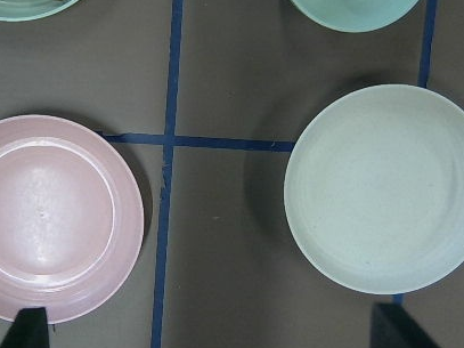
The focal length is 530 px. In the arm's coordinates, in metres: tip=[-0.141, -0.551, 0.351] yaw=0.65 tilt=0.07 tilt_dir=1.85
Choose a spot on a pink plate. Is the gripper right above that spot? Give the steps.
Pink plate: pixel (35, 216)
Going straight down, the gripper lands at: (171, 168)
Offset right in the image ≈ -0.135 m
Offset up in the image ≈ -0.043 m
Image right, in the arm's axes = (cos(yaw), sin(yaw)) = (cos(0.65), sin(0.65)) = (0.796, 0.605)
Image up, in the arm's axes = (-sin(yaw), cos(yaw)) = (-0.605, 0.796)
Move = offset right × image right + offset up × image up = -0.135 × (0.796, 0.605) + (-0.043) × (-0.605, 0.796) = (-0.081, -0.116) m
New position = tip + move = (-0.141, -0.551) + (-0.081, -0.116) = (-0.222, -0.667) m
Length of the move = √((-0.081)² + (-0.116)²) = 0.141 m
Lined up (within 0.02 m)? 0.141 ≥ 0.02, so no
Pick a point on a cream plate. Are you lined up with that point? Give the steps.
Cream plate: pixel (390, 188)
Going straight down, the gripper lands at: (171, 168)
Offset right in the image ≈ 0.213 m
Offset up in the image ≈ -0.025 m
Image right, in the arm's axes = (cos(yaw), sin(yaw)) = (cos(0.65), sin(0.65)) = (0.796, 0.605)
Image up, in the arm's axes = (-sin(yaw), cos(yaw)) = (-0.605, 0.796)
Move = offset right × image right + offset up × image up = 0.213 × (0.796, 0.605) + (-0.025) × (-0.605, 0.796) = (0.185, 0.109) m
New position = tip + move = (-0.141, -0.551) + (0.185, 0.109) = (0.044, -0.442) m
Length of the move = √(0.185² + 0.109²) = 0.215 m
Lined up (within 0.02 m)? 0.215 ≥ 0.02, so no
